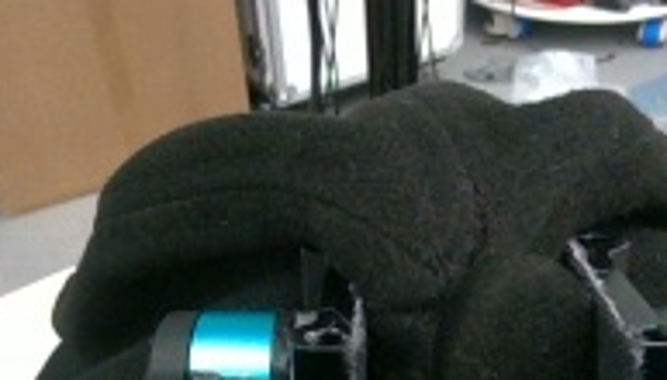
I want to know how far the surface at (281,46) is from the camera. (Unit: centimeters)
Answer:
212 centimeters from the camera.
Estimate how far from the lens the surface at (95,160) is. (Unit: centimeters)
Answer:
Roughly 207 centimeters from the viewpoint.
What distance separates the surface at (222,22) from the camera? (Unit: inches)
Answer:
The depth is 81 inches.
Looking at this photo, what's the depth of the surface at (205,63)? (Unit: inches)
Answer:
Roughly 82 inches from the viewpoint.
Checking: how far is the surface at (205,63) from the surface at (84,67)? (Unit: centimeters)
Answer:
approx 32 centimeters
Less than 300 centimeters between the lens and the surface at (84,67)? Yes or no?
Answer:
Yes.
